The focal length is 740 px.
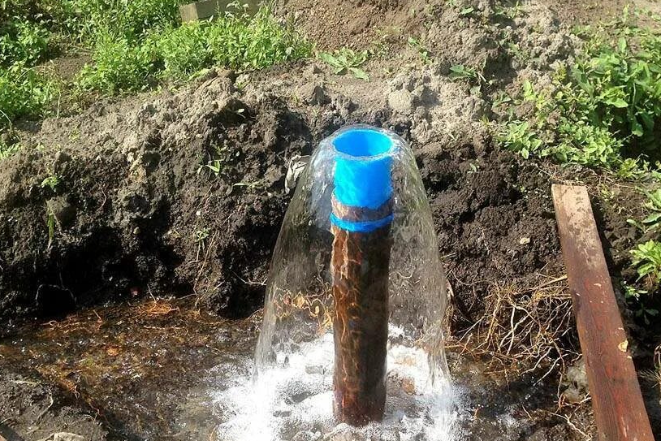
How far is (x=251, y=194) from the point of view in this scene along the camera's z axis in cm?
377

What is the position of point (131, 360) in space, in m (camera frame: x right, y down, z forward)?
(-0.95, 0.67, 3.54)

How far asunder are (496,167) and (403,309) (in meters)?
0.90

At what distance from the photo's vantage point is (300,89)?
13.9ft

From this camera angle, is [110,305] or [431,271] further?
[110,305]

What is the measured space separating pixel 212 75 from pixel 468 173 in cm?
167

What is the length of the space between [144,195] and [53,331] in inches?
32.1

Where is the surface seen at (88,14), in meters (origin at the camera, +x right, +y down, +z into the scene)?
(-1.83, -1.56, 5.66)

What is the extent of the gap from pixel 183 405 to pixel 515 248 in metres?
1.73

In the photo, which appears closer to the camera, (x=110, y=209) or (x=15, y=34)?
(x=110, y=209)

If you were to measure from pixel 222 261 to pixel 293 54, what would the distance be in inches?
69.4

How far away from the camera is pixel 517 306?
3.43 meters

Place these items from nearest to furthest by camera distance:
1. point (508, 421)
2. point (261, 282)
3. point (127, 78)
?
point (508, 421) < point (261, 282) < point (127, 78)

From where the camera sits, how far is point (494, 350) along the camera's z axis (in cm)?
348

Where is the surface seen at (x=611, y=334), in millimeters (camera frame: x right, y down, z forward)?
(1136, 459, 2935)

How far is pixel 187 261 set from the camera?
12.4 feet

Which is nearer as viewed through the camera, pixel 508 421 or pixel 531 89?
pixel 508 421

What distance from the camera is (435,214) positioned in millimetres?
3728

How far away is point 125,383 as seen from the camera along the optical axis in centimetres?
340

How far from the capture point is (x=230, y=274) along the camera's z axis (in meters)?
3.72

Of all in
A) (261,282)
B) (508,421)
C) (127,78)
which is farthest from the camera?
(127,78)

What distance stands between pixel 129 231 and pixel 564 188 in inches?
86.7

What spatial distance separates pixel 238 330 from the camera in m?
3.70
